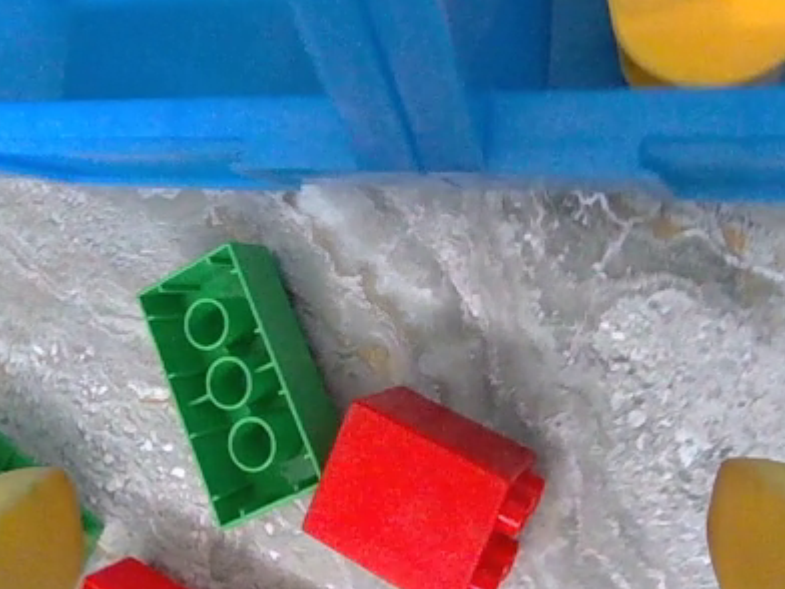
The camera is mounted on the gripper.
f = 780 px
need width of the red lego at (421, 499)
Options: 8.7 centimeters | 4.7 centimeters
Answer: 4.7 centimeters
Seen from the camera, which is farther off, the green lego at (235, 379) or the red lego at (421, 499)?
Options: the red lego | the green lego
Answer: the green lego
